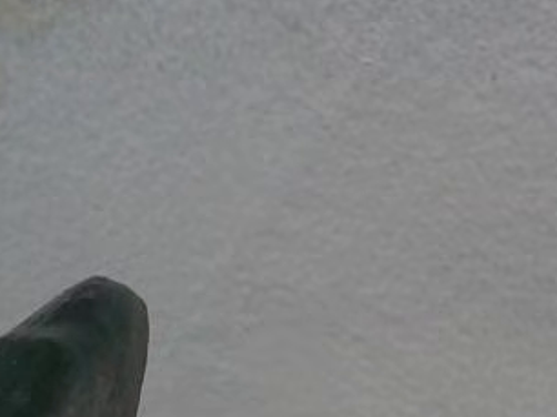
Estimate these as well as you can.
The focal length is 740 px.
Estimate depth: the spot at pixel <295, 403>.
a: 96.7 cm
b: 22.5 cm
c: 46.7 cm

b

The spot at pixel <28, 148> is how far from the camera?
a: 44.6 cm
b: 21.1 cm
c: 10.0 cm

b

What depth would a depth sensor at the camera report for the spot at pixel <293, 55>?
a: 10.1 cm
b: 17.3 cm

b

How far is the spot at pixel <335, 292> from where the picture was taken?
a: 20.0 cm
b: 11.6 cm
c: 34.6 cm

a

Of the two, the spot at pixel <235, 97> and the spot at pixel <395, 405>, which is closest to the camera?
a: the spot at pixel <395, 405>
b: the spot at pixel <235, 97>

b

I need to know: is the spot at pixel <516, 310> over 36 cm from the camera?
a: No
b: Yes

a

